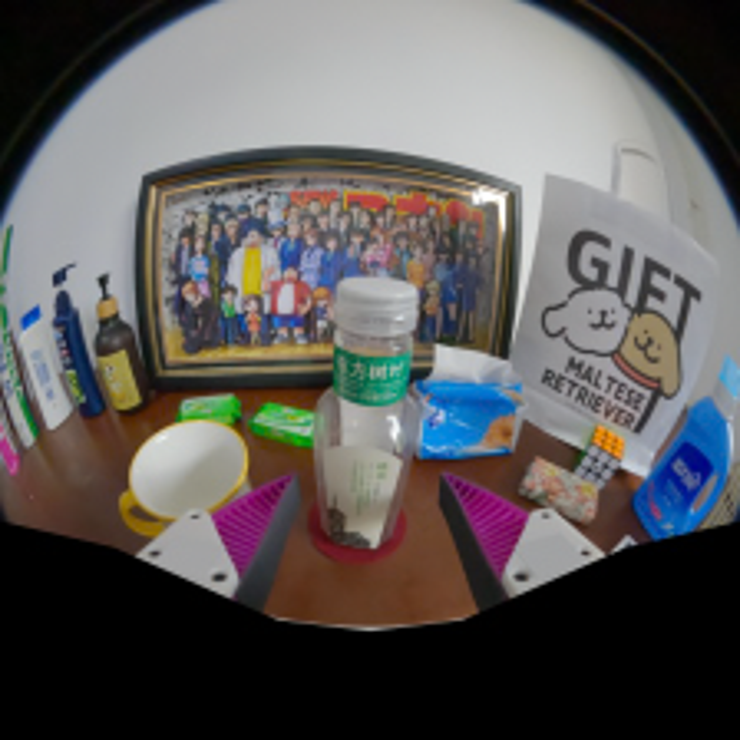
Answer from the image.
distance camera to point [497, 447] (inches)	12.1
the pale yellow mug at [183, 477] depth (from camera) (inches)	7.3
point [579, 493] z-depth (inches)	9.2
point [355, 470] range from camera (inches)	6.1
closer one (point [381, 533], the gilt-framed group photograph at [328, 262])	point [381, 533]
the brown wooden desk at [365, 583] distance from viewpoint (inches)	7.1
